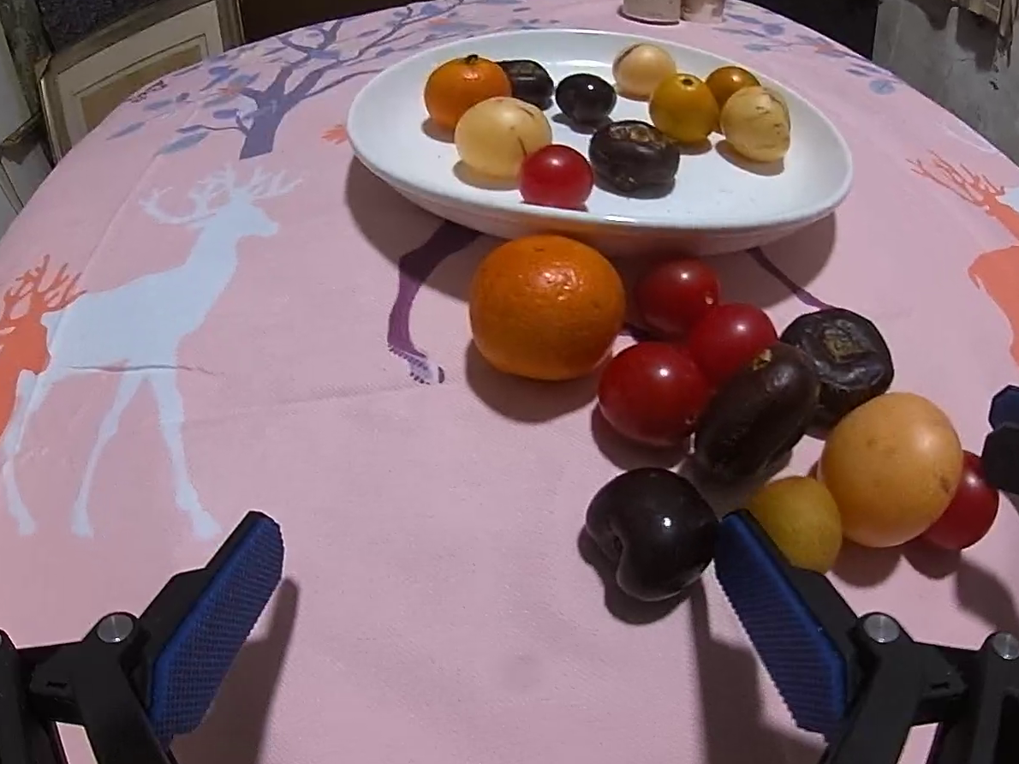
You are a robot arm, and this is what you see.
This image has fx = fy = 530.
breadth of the small orange fruit at [547, 300] = 4.5 cm
foreground pick, the white plate at [390, 122] vs the small orange fruit at [547, 300] = The small orange fruit
distance from camera to the dark fruit at [647, 520] = 11.2 cm
